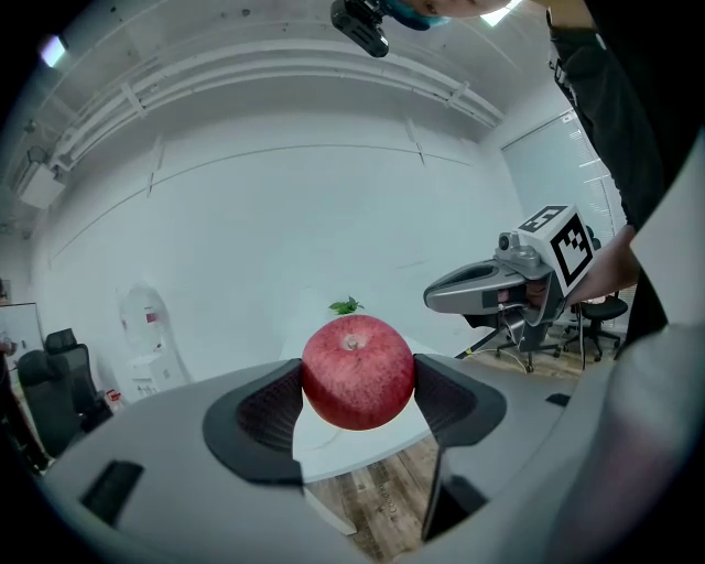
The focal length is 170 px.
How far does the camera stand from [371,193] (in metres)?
1.223

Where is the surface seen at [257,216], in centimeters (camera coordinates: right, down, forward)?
(-65.8, -43.9, 99.0)

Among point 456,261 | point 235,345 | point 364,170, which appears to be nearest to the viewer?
point 235,345

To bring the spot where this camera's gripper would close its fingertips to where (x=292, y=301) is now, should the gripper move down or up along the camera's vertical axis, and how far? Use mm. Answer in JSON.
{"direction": "down", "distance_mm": 80}

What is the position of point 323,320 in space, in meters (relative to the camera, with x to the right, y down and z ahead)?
(-0.212, 0.266, 1.106)

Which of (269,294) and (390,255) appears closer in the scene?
(269,294)

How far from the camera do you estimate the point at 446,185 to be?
4.809ft

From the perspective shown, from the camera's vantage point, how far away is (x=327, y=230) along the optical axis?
112.4 centimetres

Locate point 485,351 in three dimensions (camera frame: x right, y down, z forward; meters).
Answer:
(1.472, 0.799, 1.502)

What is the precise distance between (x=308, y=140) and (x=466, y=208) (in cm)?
169.7

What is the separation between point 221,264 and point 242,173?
681 mm

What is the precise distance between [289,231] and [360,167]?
78.6 centimetres

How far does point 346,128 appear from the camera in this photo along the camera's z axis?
1180mm

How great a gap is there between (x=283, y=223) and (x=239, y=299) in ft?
1.920

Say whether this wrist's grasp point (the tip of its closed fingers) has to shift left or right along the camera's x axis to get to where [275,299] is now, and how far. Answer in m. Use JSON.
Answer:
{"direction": "left", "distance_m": 0.522}

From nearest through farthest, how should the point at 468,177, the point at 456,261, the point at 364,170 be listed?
the point at 364,170
the point at 456,261
the point at 468,177

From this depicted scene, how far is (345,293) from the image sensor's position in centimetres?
115.2

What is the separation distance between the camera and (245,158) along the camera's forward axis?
0.946 meters

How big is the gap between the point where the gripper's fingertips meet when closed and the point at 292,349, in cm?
85.0

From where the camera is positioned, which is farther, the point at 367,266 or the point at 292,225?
the point at 367,266

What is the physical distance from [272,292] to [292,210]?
0.572m

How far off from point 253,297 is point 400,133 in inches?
79.10

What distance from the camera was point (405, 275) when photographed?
4.230 ft

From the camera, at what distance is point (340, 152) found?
1.160 metres

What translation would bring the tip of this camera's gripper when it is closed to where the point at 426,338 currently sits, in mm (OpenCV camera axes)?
(629, 455, 1242)

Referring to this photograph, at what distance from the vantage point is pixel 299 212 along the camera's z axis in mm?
1070
